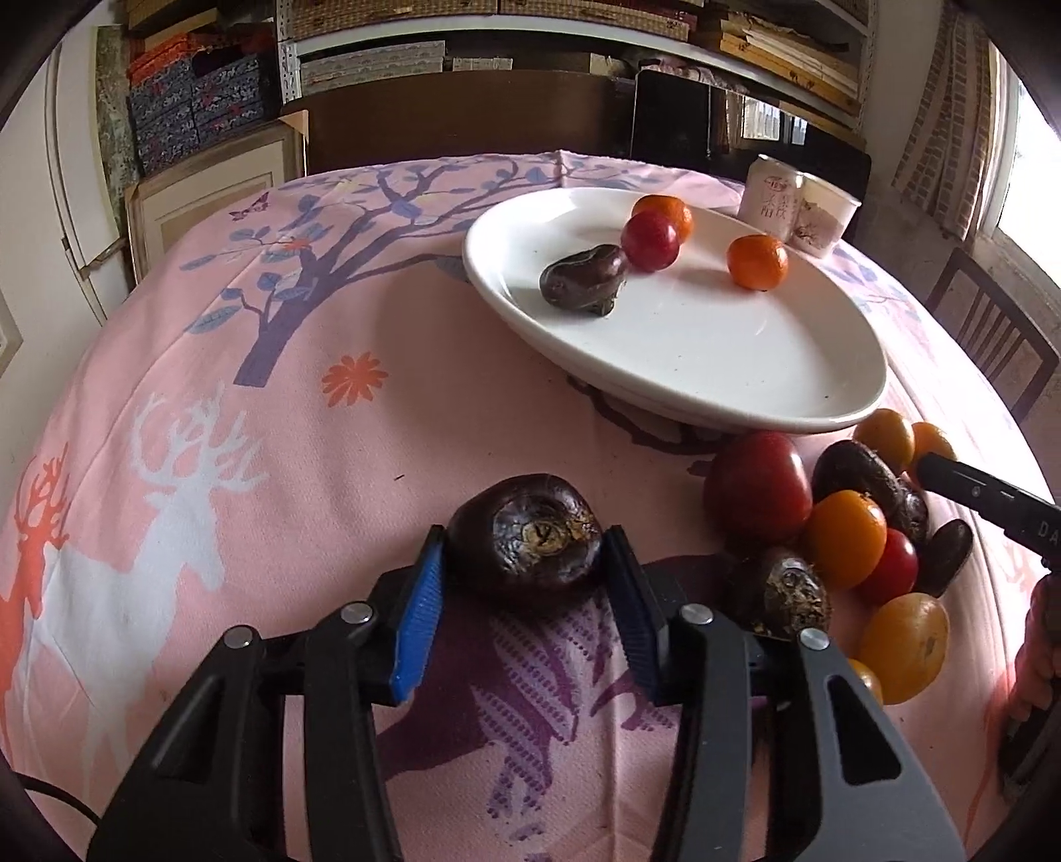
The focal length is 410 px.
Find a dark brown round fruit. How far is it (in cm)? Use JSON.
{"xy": [524, 540], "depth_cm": 10.8}
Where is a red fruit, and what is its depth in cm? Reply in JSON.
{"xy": [756, 489], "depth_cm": 11.1}
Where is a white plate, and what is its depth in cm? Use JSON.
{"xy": [694, 348], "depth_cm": 19.2}
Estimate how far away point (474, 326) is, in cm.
20.1
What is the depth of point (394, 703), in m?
0.06
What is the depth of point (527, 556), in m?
0.10
